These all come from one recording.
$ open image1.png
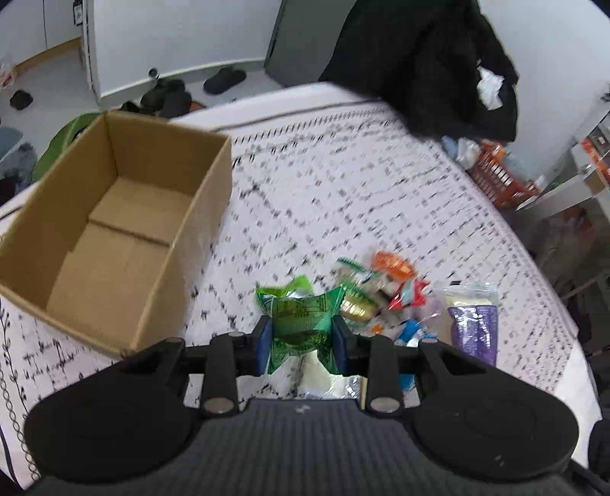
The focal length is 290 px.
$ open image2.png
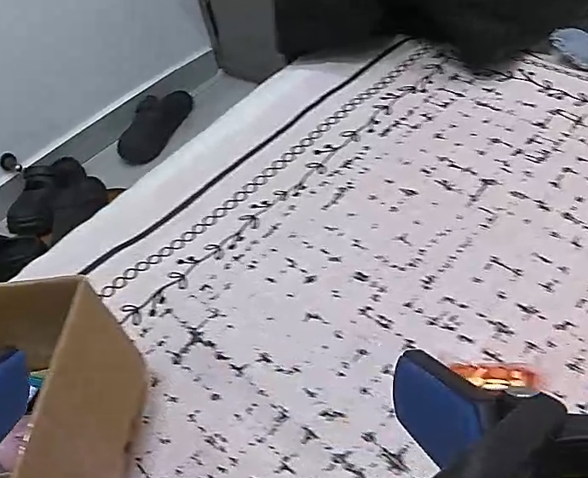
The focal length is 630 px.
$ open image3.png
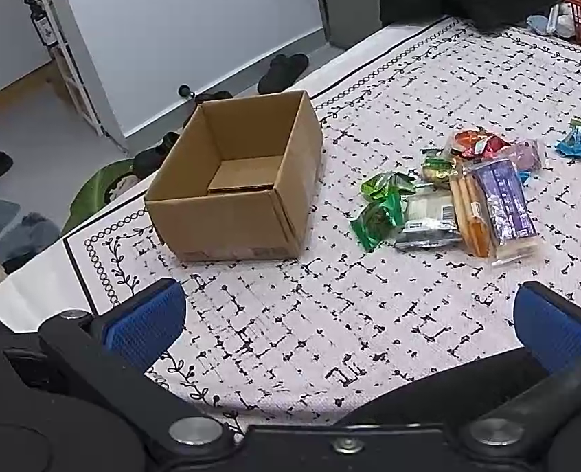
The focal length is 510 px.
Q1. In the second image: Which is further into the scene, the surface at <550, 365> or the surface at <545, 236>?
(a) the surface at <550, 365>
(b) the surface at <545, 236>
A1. b

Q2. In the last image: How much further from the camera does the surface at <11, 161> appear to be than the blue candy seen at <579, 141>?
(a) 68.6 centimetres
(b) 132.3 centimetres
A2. b

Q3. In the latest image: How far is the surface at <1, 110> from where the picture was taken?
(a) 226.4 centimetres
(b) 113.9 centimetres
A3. a

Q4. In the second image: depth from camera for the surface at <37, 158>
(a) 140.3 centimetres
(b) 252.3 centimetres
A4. a

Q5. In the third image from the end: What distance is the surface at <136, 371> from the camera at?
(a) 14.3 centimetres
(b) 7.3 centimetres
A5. b

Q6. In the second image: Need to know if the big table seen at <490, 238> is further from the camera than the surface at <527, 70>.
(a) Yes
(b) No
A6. b

